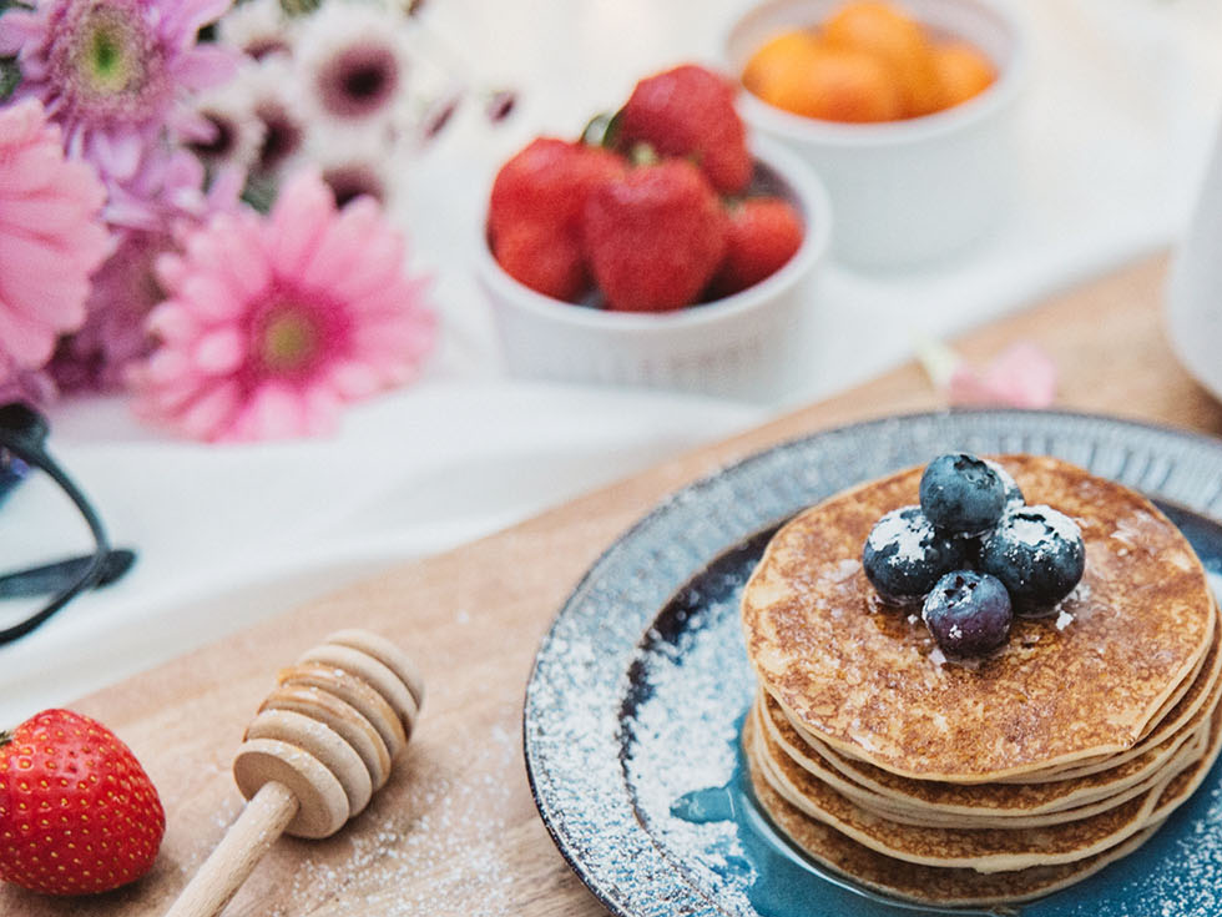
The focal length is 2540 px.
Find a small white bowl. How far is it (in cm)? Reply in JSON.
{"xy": [676, 337], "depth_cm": 59.2}
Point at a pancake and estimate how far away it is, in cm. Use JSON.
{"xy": [986, 837], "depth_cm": 46.1}
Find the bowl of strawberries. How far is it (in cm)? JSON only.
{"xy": [654, 246], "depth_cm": 57.9}
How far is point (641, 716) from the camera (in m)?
0.491
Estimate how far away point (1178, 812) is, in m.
0.480
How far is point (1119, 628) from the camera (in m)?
0.470
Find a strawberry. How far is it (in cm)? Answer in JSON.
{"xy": [654, 236], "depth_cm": 57.8}
